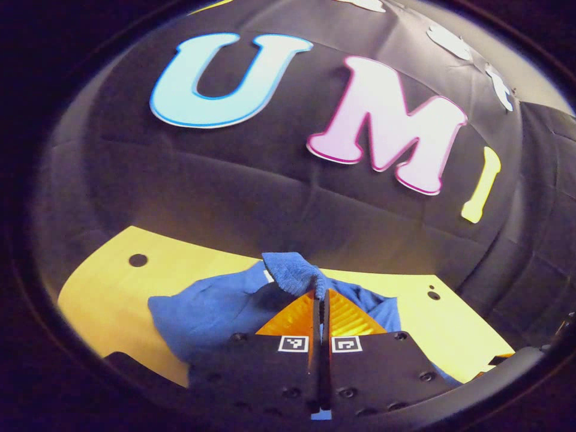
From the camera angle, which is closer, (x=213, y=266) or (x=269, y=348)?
(x=269, y=348)

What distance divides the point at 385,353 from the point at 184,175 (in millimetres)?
396

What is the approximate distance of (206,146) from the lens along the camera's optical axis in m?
0.305

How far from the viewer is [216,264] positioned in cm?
42.1

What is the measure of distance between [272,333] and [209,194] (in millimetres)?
335

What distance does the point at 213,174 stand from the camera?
0.334 meters

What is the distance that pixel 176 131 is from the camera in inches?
11.21

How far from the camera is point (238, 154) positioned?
1.047 ft

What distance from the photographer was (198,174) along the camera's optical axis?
33.0cm

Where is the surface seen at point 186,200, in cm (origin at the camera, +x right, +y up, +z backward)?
(-21.3, 3.6, -35.9)

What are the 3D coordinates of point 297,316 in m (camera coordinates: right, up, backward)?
(0.003, -0.063, -0.093)

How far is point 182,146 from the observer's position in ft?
0.978

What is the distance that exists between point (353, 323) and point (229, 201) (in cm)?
33.7

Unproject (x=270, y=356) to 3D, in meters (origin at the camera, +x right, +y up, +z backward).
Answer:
(-0.010, -0.059, -0.053)

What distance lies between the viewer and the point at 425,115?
270 millimetres

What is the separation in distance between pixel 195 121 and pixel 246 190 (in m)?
0.182

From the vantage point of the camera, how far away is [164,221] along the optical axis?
1.277 feet

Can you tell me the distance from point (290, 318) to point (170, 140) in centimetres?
38.0

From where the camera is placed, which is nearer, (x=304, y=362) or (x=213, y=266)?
(x=304, y=362)
